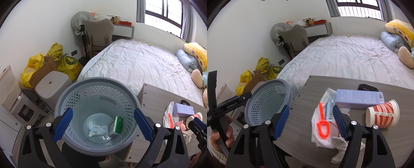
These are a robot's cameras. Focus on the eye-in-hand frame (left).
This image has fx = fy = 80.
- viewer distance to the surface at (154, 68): 0.58 metres.
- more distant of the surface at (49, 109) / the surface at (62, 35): The surface at (62, 35).
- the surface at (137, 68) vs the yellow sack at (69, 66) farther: The yellow sack at (69, 66).
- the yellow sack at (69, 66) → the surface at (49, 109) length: 0.70 metres.
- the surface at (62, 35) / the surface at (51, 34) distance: 0.21 metres.
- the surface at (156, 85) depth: 0.44 metres.
